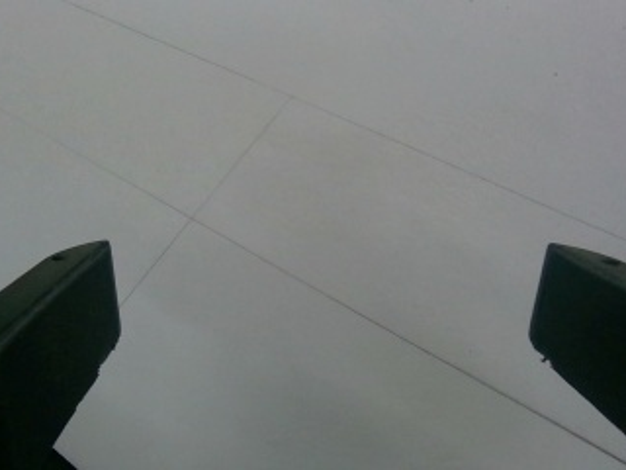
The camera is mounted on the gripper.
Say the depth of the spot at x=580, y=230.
20.6 centimeters
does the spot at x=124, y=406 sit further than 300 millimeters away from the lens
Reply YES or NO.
NO
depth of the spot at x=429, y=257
19.8 centimeters
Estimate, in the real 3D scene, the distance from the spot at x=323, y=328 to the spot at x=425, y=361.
4.3 centimeters
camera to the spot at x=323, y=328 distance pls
18.2 centimeters
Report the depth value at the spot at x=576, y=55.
25.9 centimeters
